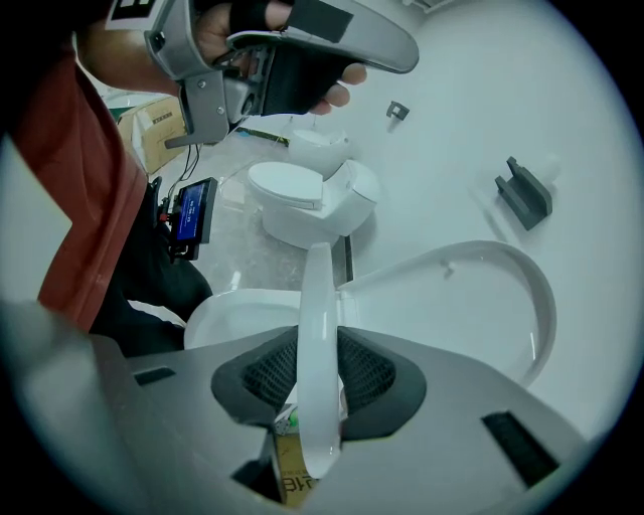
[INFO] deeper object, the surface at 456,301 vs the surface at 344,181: the surface at 344,181
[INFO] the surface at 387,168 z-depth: 89.5 cm
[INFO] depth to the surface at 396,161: 81.4 cm
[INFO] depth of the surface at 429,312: 28.5 cm
